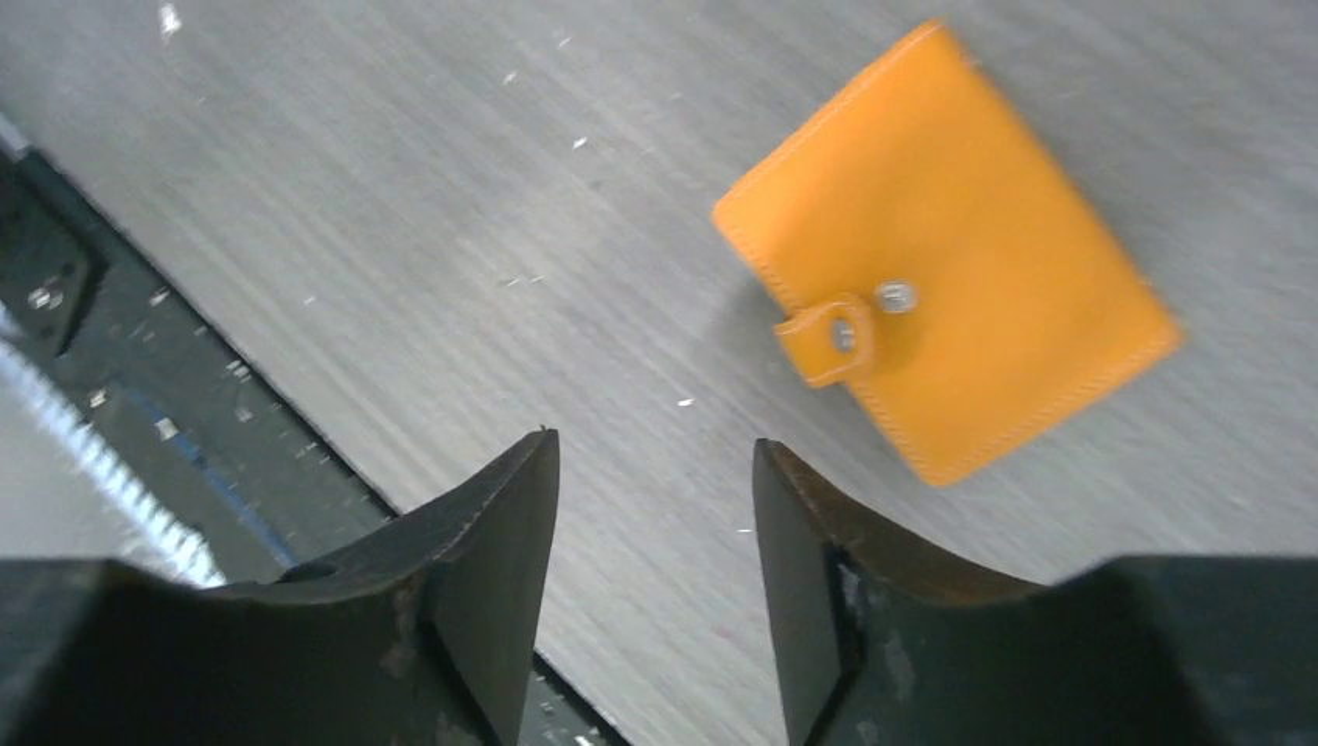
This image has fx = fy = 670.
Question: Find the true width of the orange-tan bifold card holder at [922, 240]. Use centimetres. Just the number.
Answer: 8.4

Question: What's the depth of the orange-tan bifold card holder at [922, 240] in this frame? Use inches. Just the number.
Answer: 7.0

